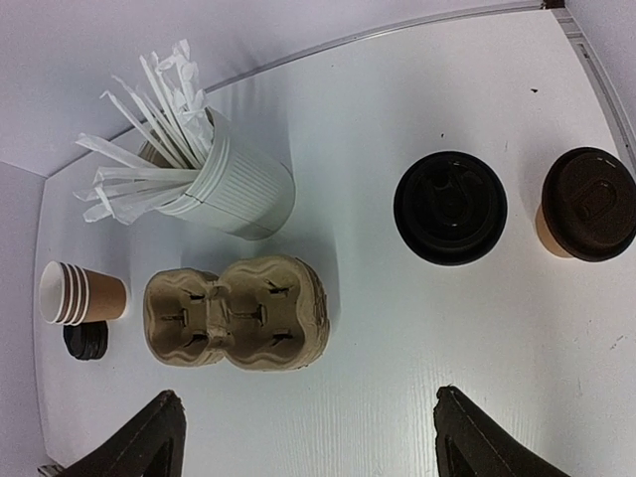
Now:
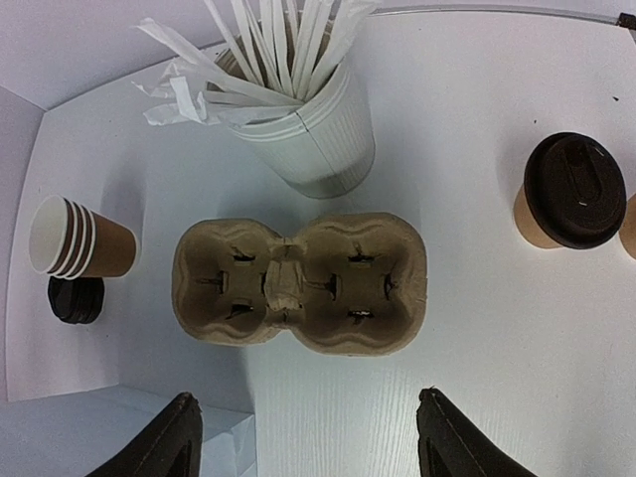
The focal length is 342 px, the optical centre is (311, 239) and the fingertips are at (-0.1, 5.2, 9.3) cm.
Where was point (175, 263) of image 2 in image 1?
[144, 307]
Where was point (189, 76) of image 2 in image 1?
[111, 178]
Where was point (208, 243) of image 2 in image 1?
[166, 289]
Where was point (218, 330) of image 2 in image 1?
[176, 356]
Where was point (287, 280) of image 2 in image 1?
[215, 314]
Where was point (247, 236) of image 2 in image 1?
[190, 281]
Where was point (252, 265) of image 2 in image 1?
[203, 302]
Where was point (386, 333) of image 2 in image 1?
[289, 351]
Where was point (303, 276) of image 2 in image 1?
[229, 310]
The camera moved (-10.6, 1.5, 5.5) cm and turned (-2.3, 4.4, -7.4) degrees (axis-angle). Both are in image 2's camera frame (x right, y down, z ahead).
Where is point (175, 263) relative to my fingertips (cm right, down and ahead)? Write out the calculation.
Match in image 1: (144, 307)
Lens distortion: too large to triangulate
Depth: about 29.0 cm
Right of the camera: about -12.2 cm
Down from the camera: about 2.2 cm
From the fingertips = (right, down, depth) - fingertips = (-12.2, 2.2, 29.0) - (-0.1, 5.2, 9.3) = (-12.1, -3.0, 19.7) cm
Between the fingers? no
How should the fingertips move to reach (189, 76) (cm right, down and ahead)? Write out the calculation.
Match in image 1: (111, 178)
Lens distortion: too large to triangulate
Depth: about 17.7 cm
Right of the camera: about -7.2 cm
Down from the camera: about -9.6 cm
From the fingertips = (right, down, depth) - fingertips = (-7.2, -9.6, 17.7) - (-0.1, 5.2, 9.3) = (-7.1, -14.8, 8.4) cm
Between the fingers? no
